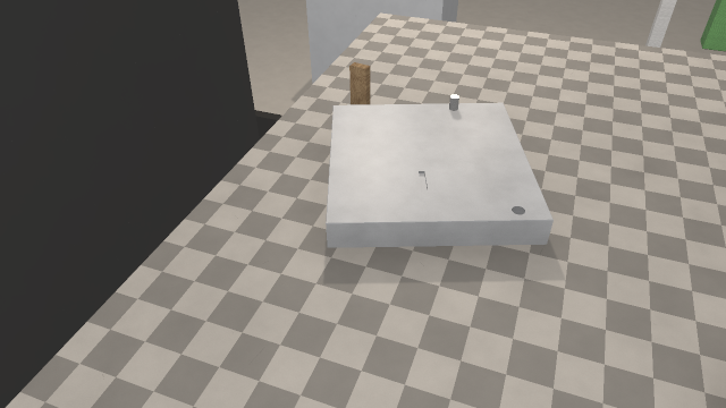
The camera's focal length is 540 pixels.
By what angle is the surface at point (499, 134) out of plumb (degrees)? Roughly 90°.
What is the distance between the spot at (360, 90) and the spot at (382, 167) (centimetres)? Roughly 17.8 centimetres.
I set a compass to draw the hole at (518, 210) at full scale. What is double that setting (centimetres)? Roughly 1.2 centimetres.
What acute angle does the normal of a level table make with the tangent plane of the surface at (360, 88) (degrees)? Roughly 0°.
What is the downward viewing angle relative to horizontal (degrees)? Roughly 40°.
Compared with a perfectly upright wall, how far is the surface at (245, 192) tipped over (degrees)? Roughly 90°.
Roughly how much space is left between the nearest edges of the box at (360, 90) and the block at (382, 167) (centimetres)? Roughly 4.3 centimetres.
